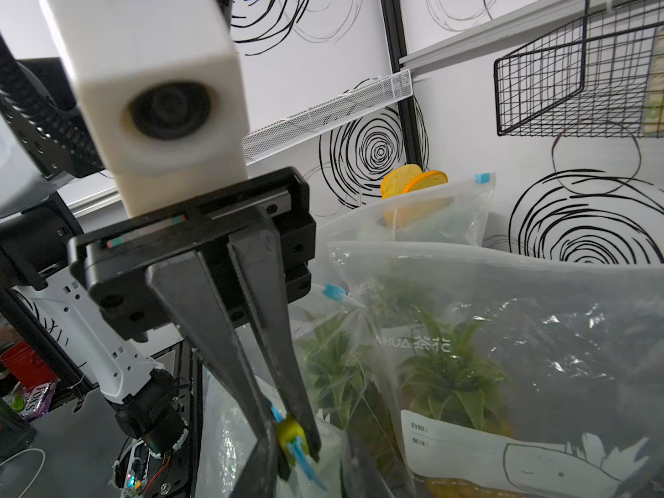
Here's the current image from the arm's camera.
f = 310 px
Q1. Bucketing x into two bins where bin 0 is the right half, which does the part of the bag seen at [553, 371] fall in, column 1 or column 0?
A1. column 0

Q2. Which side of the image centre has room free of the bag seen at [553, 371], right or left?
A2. left

